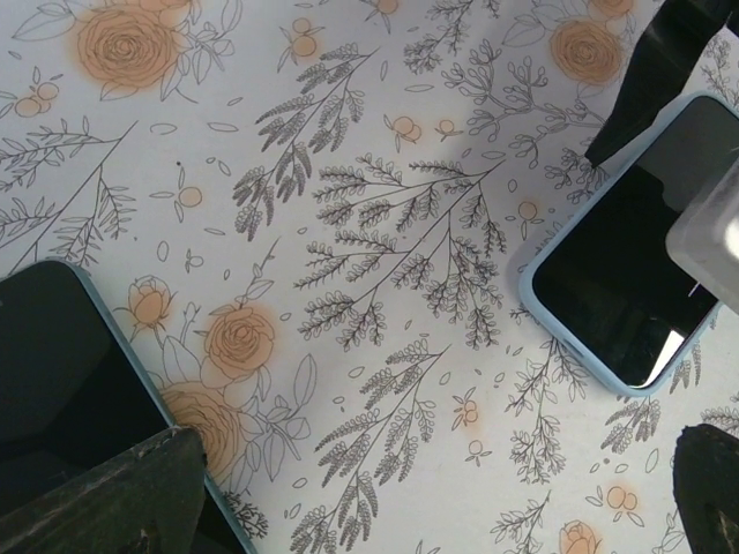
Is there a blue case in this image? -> yes
